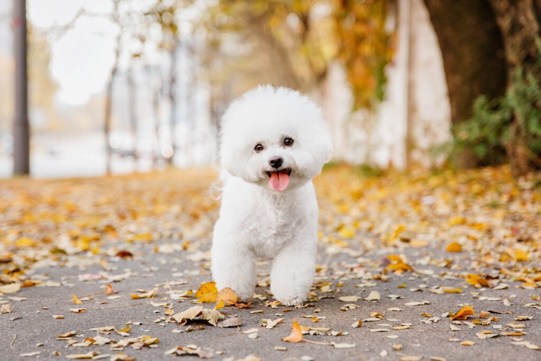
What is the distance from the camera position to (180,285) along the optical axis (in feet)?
14.1

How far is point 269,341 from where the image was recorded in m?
2.96

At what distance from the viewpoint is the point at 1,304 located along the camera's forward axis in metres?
3.70

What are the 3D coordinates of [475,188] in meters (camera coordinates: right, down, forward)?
(3.11, 0.12, 7.77)

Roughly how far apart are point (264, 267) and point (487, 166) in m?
6.06

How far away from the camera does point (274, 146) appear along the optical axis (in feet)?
11.2

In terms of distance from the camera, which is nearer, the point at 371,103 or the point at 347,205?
the point at 347,205

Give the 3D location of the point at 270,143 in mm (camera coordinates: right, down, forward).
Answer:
(2, -247, 3424)

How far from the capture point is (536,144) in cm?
709

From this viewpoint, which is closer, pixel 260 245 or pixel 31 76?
pixel 260 245

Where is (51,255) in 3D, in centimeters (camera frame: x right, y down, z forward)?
(-232, 79, 543)

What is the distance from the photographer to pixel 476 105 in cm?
796

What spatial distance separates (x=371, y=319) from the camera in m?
3.32

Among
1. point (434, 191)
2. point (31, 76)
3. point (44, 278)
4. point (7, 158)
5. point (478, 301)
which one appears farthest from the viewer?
point (7, 158)

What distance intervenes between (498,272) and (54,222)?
5.90m

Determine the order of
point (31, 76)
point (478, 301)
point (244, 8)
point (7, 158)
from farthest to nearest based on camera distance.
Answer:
point (7, 158), point (31, 76), point (244, 8), point (478, 301)

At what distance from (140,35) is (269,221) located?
409 inches

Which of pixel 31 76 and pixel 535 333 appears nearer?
pixel 535 333

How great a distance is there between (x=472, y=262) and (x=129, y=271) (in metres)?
3.22

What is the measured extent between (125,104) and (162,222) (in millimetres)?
53861

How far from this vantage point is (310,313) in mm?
3502

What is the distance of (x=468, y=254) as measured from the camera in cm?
516

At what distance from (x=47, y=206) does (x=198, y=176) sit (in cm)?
866
